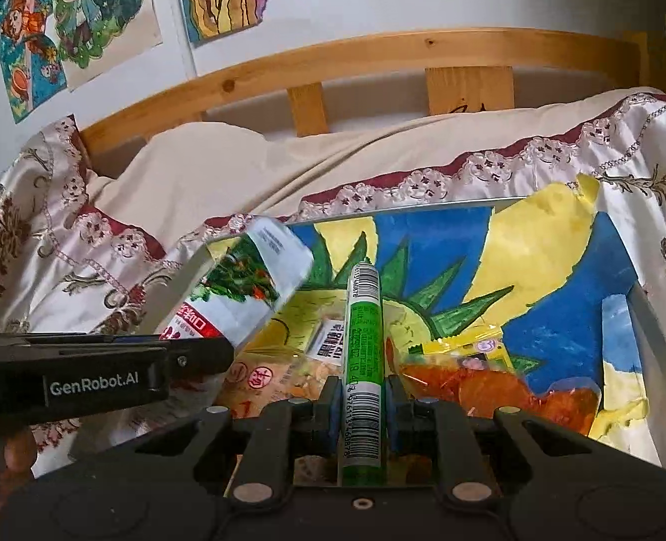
- the thin green snack stick at [365, 320] depth estimate: 158 millimetres
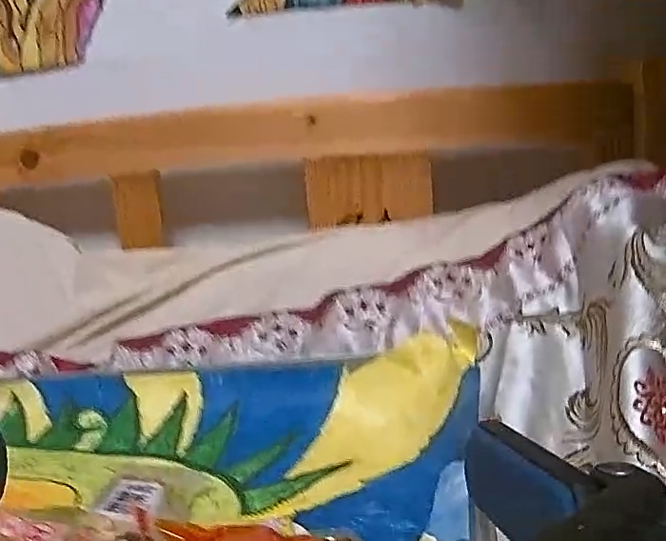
- the spot at pixel [409, 460] depth estimate: 386 millimetres
